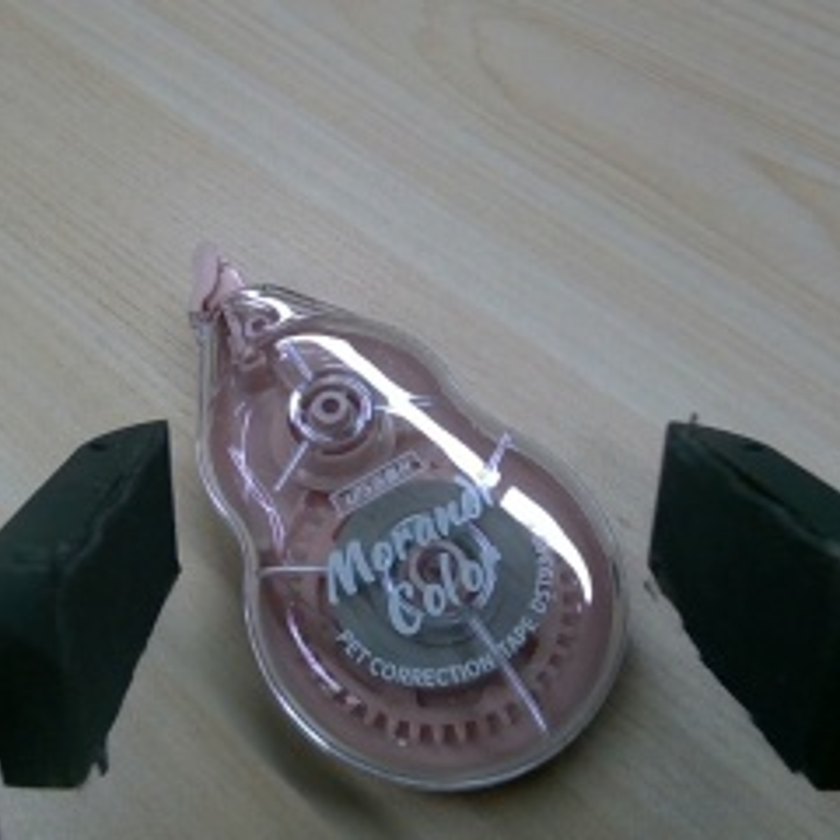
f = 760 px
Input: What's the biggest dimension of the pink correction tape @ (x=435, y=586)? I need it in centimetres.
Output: Approx. 6.7 centimeters
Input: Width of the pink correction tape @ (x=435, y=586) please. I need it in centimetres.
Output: Approx. 3.8 centimeters
